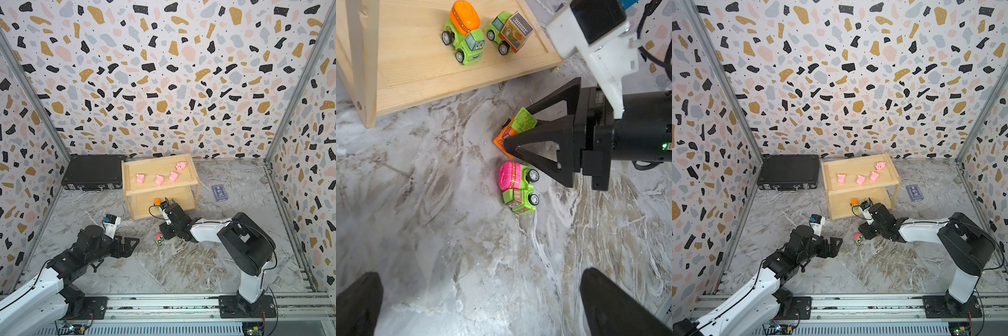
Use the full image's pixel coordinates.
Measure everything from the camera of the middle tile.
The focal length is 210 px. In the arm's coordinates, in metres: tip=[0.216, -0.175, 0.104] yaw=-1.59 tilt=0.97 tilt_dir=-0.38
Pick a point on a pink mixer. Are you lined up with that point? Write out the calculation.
Pink mixer: at (516, 187)
Spot straight below the gripper: (428, 271)
Offset right in the image ≈ 0.077 m
Offset up in the image ≈ 0.070 m
Image right, in the arm's axes = (cos(yaw), sin(yaw)) = (cos(-1.59), sin(-1.59)) = (-0.019, -1.000)
Image up, in the arm's axes = (-sin(yaw), cos(yaw)) = (1.000, -0.019)
Move = offset right × image right + offset up × image up = 0.077 × (-0.019, -1.000) + 0.070 × (1.000, -0.019) = (0.069, -0.078) m
Goal = tip + move = (0.216, -0.175) + (0.069, -0.078) = (0.285, -0.253) m
Length of the move = √(0.069² + (-0.078)²) = 0.104 m
Lined up (within 0.02 m)? 0.104 ≥ 0.02, so no
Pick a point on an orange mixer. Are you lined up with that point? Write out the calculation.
Orange mixer: at (464, 30)
Spot straight below the gripper: (428, 271)
Offset right in the image ≈ 0.002 m
Offset up in the image ≈ 0.210 m
Image right, in the arm's axes = (cos(yaw), sin(yaw)) = (cos(-1.59), sin(-1.59)) = (-0.019, -1.000)
Image up, in the arm's axes = (-sin(yaw), cos(yaw)) = (1.000, -0.019)
Move = offset right × image right + offset up × image up = 0.002 × (-0.019, -1.000) + 0.210 × (1.000, -0.019) = (0.210, -0.006) m
Goal = tip + move = (0.216, -0.175) + (0.210, -0.006) = (0.426, -0.181) m
Length of the move = √(0.210² + (-0.006)²) = 0.210 m
Lined up (within 0.02 m)? 0.210 ≥ 0.02, so no
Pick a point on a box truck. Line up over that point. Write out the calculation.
Box truck: at (510, 32)
Spot straight below the gripper: (428, 271)
Offset right in the image ≈ 0.061 m
Offset up in the image ≈ 0.242 m
Image right, in the arm's axes = (cos(yaw), sin(yaw)) = (cos(-1.59), sin(-1.59)) = (-0.019, -1.000)
Image up, in the arm's axes = (-sin(yaw), cos(yaw)) = (1.000, -0.019)
Move = offset right × image right + offset up × image up = 0.061 × (-0.019, -1.000) + 0.242 × (1.000, -0.019) = (0.241, -0.066) m
Goal = tip + move = (0.216, -0.175) + (0.241, -0.066) = (0.457, -0.241) m
Length of the move = √(0.241² + (-0.066)²) = 0.250 m
Lined up already (within 0.02 m)? 0.250 ≥ 0.02, so no
